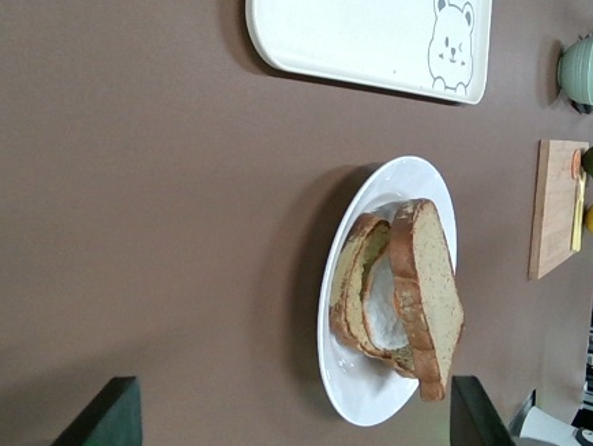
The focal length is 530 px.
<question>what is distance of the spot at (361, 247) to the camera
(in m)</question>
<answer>0.404 m</answer>
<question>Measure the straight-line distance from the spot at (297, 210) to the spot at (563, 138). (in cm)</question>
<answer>78.5 cm</answer>
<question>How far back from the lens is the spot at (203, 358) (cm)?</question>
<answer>32.4 cm</answer>
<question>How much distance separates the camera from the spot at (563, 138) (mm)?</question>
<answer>957 mm</answer>
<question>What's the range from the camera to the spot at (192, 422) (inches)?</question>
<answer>12.8 in</answer>
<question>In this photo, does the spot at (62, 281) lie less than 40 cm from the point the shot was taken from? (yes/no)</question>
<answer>yes</answer>
